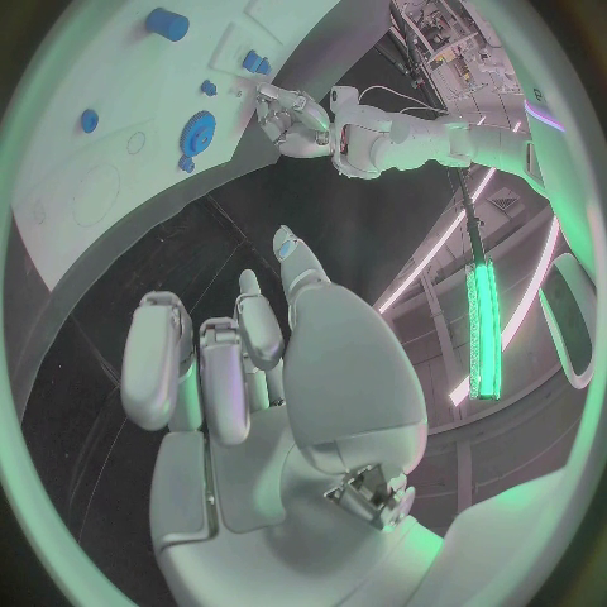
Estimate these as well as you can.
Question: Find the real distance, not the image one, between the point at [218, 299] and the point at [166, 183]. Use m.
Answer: 0.64

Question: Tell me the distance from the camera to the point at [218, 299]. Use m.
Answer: 0.79

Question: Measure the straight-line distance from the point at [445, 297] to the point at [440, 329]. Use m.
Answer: 0.75

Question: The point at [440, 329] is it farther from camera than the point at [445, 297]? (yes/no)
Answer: no

